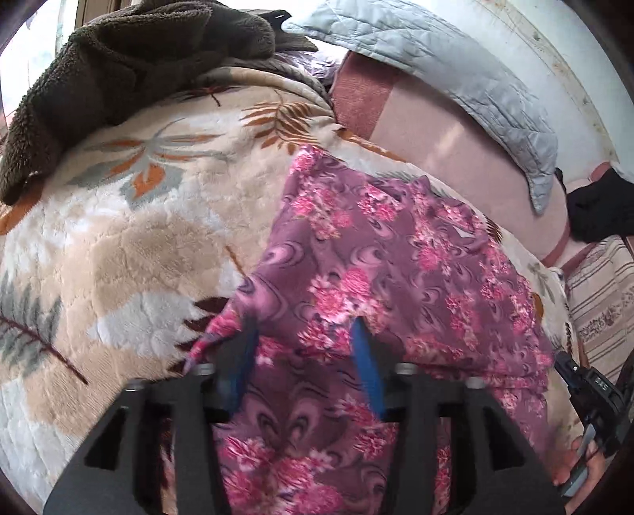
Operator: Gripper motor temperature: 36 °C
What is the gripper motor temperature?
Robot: The gripper motor temperature is 36 °C.
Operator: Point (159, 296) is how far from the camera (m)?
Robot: around 0.119m
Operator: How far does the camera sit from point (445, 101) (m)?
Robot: around 0.324m
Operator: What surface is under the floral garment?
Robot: It lies on a cream quilted bedcover printed with leaves.
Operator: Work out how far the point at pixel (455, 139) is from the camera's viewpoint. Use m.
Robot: around 0.365m
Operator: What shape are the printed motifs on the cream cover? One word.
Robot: Leaves
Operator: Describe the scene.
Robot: A purple garment with pink flowers is spread on a leaf-patterned quilted cover, with dark gripper jaws in front of it. Behind it are a dark fuzzy cloth, a pale blue quilted item and some pink fabric. Another gripper and part of a hand are visible at the right edge.
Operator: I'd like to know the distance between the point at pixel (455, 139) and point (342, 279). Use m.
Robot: around 0.412m
